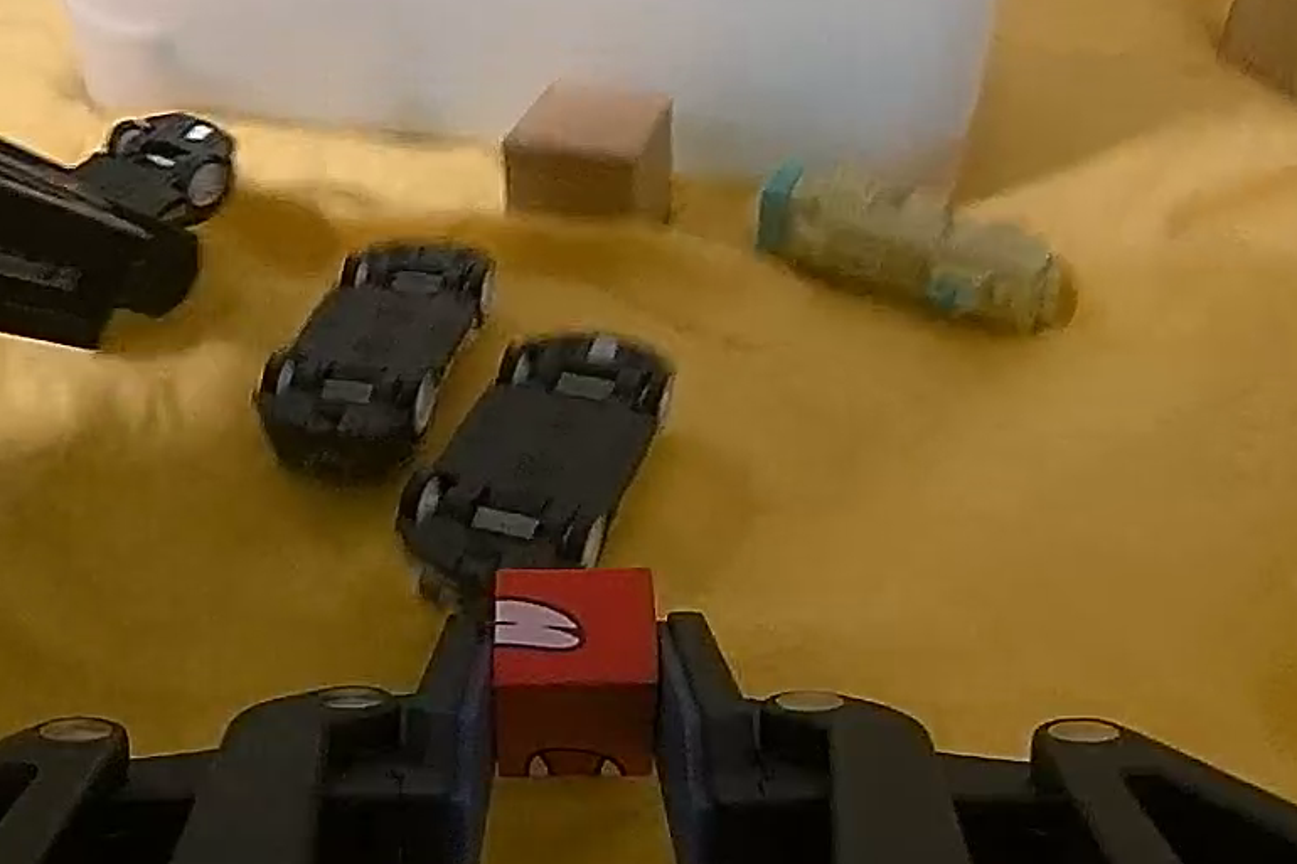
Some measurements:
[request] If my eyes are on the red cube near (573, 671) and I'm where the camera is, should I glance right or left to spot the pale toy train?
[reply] right
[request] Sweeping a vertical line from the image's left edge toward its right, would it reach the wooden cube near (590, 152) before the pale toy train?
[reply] yes
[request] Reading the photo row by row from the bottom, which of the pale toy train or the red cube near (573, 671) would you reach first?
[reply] the red cube
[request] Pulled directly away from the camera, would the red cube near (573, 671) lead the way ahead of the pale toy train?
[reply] no
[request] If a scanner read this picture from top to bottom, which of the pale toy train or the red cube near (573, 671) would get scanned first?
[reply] the pale toy train
